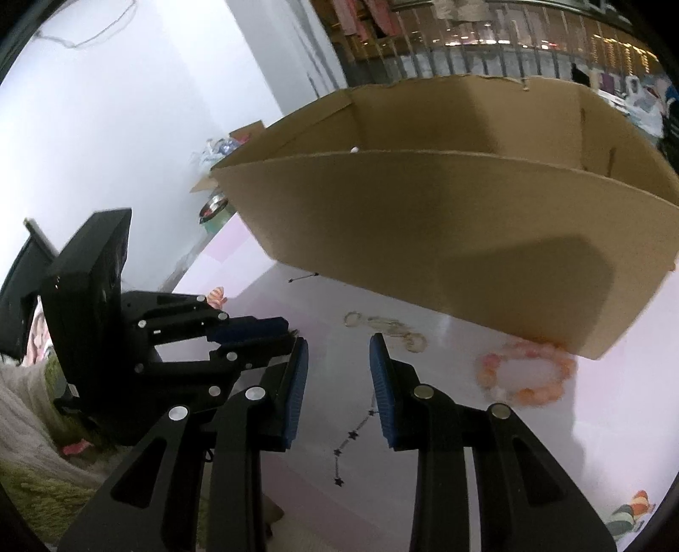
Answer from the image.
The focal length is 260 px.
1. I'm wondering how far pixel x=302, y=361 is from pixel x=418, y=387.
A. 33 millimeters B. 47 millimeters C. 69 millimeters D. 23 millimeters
B. 47 millimeters
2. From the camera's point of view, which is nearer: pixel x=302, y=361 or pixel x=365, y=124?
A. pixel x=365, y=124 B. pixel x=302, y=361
B. pixel x=302, y=361
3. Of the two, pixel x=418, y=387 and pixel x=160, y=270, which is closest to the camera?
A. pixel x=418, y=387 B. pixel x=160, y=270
A. pixel x=418, y=387
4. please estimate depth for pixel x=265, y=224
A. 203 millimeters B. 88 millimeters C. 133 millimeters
A. 203 millimeters
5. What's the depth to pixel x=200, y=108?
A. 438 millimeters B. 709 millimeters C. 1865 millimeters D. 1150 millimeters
D. 1150 millimeters
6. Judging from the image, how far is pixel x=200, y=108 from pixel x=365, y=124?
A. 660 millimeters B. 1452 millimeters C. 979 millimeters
B. 1452 millimeters
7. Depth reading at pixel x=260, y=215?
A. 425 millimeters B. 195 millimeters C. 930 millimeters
B. 195 millimeters
